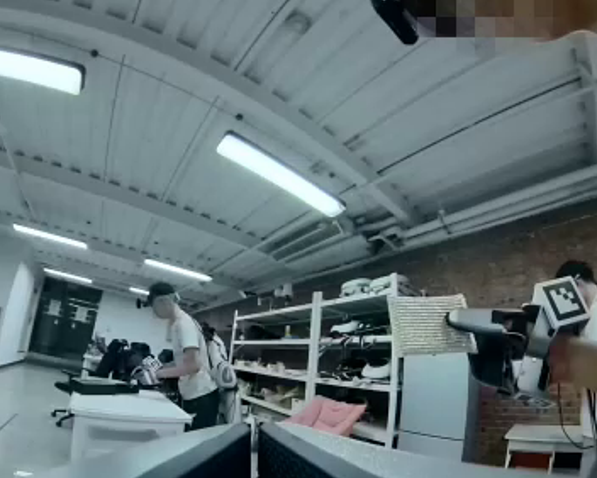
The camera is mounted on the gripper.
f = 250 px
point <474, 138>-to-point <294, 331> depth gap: 1.74 m
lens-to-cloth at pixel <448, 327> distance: 0.34 m
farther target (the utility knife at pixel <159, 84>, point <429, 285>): No utility knife in this image
